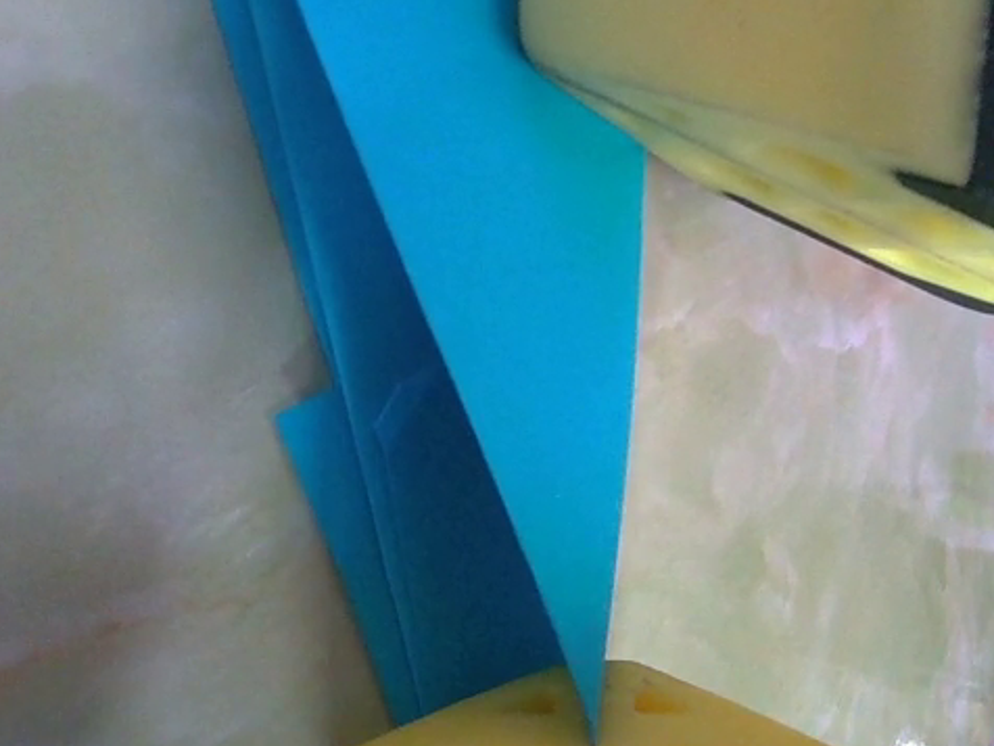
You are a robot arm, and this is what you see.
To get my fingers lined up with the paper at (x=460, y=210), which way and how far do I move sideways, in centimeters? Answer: 1.2 cm to the left
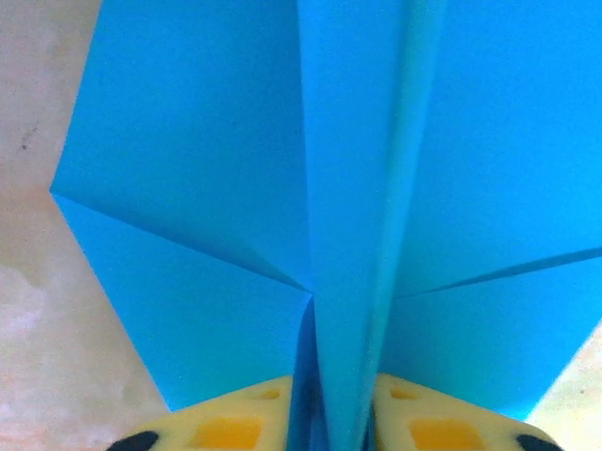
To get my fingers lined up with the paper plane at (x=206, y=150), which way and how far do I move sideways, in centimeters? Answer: 2.6 cm to the left
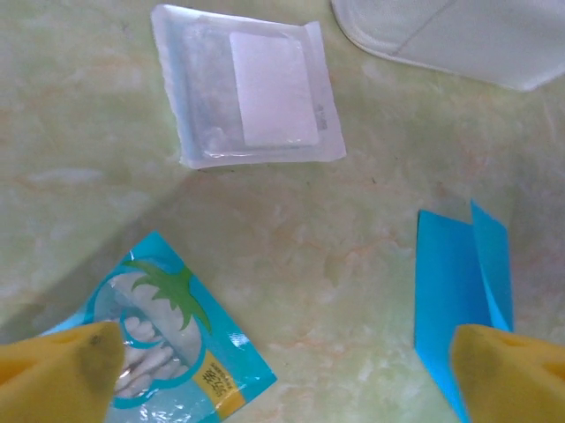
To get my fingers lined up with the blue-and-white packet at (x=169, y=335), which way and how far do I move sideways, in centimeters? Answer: 5.3 cm to the left
